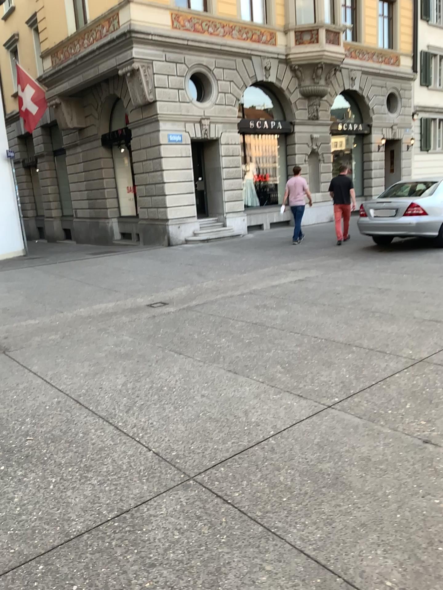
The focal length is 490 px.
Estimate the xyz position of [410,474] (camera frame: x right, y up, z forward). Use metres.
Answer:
(0.92, -0.89, 2.40)

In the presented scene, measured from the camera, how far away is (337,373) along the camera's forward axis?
3775 millimetres

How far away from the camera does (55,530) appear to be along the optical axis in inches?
87.8

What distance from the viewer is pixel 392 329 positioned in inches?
184

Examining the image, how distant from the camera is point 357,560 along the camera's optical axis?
74.6 inches

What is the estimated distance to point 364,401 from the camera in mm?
3254

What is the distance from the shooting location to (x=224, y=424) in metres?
3.09

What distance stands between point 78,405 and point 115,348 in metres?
1.34

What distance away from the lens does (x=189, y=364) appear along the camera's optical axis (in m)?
4.26

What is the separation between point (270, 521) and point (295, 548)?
0.19 metres

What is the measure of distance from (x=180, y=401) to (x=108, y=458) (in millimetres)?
809

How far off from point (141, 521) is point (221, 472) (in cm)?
49

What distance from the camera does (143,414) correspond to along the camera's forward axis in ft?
10.9

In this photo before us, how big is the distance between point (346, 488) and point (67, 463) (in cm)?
154

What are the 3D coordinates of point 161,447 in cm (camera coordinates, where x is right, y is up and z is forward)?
(-35, -89, 286)

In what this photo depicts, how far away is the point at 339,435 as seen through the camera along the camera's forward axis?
2832 mm

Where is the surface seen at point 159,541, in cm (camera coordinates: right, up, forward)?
(-27, -106, 209)
